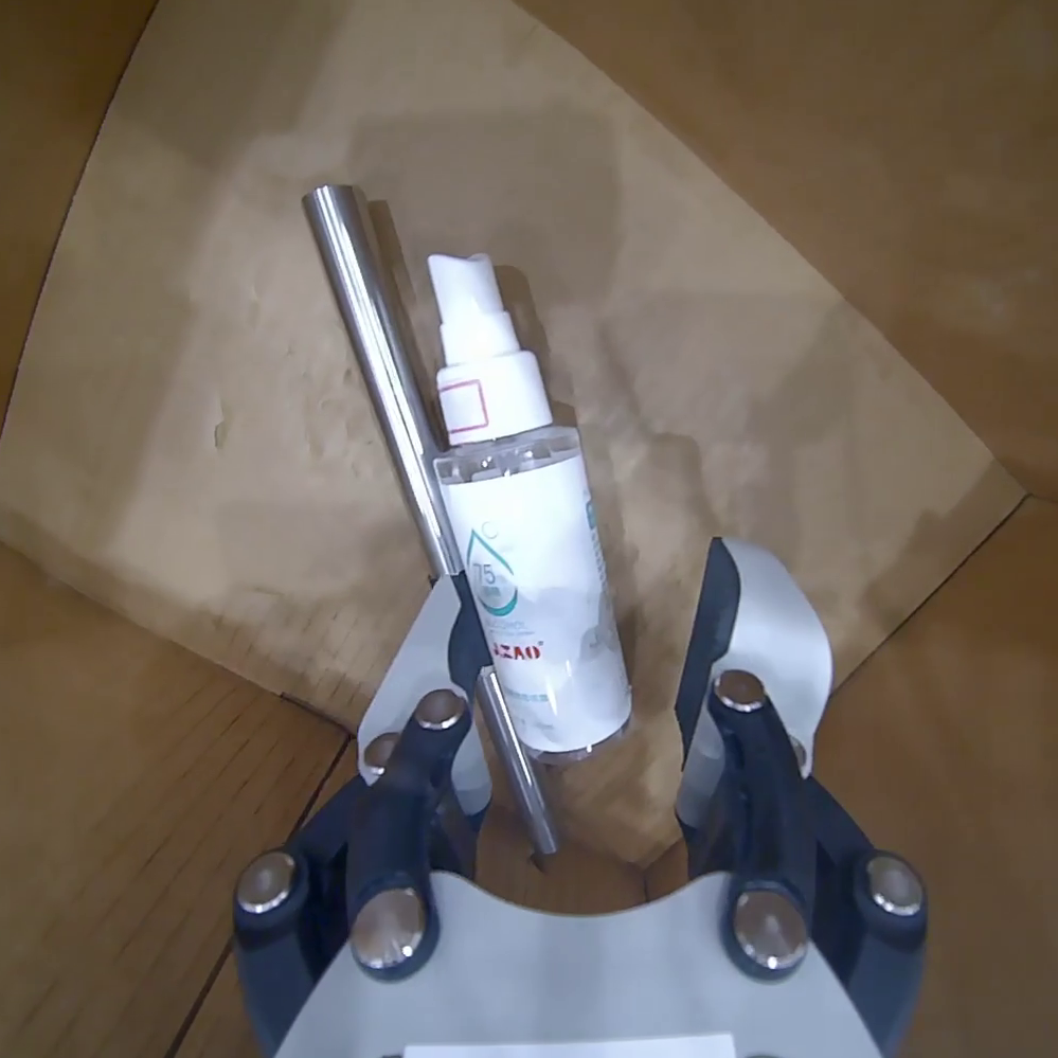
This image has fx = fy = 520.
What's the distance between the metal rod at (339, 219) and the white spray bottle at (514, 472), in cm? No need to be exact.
About 8 cm
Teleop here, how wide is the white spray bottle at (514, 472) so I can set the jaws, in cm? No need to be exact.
About 4 cm
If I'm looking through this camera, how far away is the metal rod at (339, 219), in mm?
About 124 mm
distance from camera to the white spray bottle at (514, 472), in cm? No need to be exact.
About 13 cm
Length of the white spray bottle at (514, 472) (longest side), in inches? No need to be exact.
About 6 in
